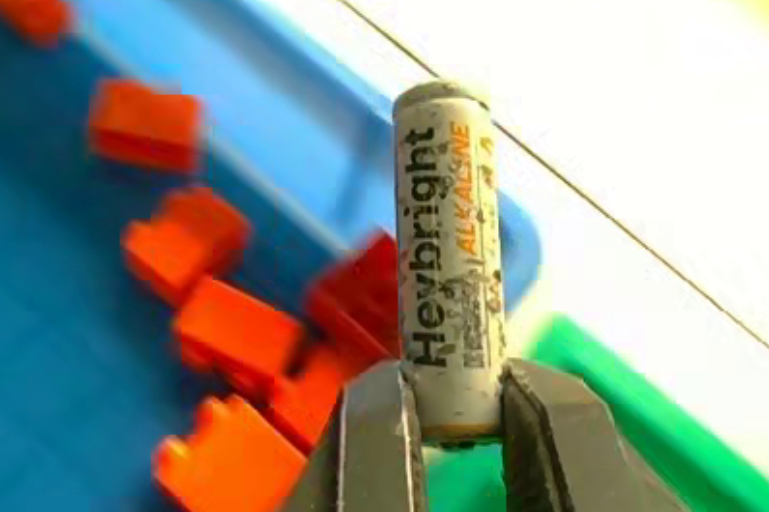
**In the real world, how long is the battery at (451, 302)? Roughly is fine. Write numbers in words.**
Five centimetres

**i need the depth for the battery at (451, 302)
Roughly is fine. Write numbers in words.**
Ten centimetres

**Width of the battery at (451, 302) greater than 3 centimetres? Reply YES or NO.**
NO

